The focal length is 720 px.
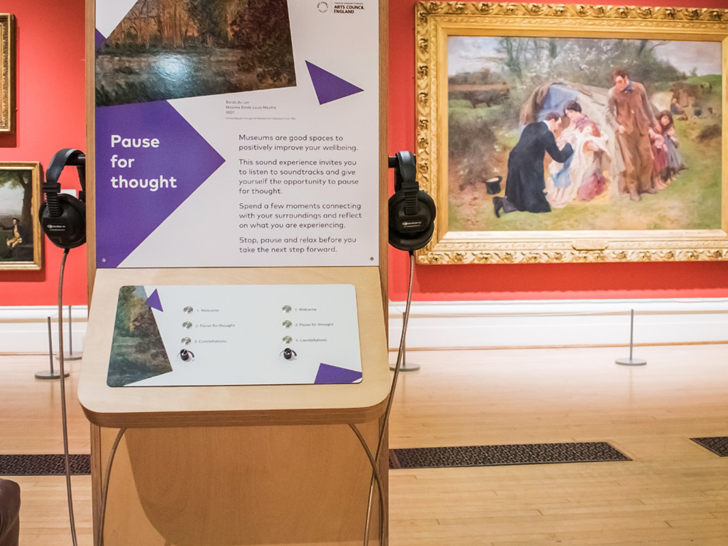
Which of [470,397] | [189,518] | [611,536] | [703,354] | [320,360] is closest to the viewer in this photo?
[320,360]

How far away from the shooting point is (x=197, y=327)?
1.60 metres

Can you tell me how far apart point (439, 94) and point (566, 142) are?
135 cm

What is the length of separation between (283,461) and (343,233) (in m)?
0.71

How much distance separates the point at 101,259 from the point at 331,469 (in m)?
0.87

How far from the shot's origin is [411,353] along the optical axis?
6.91m

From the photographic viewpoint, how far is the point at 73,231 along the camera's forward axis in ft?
6.33

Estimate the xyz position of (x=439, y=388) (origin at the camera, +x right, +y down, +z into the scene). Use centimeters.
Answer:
(57, 87, 545)

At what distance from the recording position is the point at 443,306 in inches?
276

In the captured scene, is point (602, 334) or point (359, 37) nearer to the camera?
point (359, 37)

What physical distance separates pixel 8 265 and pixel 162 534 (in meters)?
5.66

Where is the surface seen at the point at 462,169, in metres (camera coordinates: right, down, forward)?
(0.96, -1.01, 6.97)

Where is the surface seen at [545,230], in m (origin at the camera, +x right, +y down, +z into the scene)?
(1.80, -0.42, 7.06)

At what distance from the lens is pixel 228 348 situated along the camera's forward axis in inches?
62.0

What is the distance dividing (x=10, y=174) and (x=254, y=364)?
625cm

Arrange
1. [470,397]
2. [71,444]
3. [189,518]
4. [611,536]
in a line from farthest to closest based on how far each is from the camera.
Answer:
[470,397], [71,444], [611,536], [189,518]

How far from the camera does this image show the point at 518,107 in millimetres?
7008

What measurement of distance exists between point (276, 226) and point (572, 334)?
586 centimetres

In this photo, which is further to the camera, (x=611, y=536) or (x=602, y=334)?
(x=602, y=334)

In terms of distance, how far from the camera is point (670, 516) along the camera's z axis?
9.69 feet

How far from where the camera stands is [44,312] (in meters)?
6.93

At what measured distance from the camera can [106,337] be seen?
5.15ft

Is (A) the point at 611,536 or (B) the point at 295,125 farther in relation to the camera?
(A) the point at 611,536
